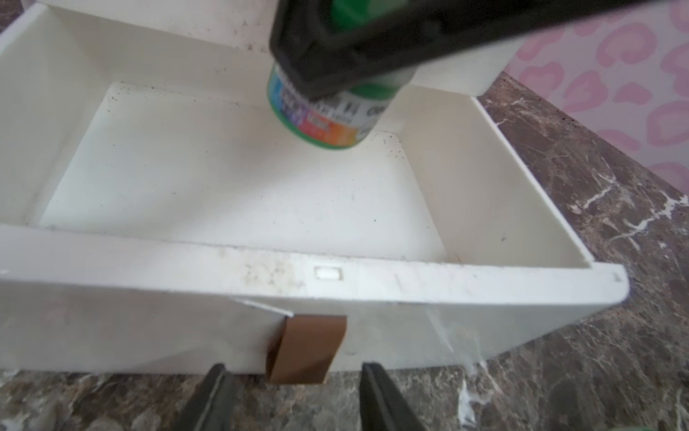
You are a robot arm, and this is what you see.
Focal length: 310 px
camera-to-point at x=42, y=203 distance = 5 inches
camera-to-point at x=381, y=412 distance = 3 inches
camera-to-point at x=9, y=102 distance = 4 inches
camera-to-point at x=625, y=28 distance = 20 inches
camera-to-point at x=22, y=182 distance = 4 inches
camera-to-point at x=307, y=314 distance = 4 inches
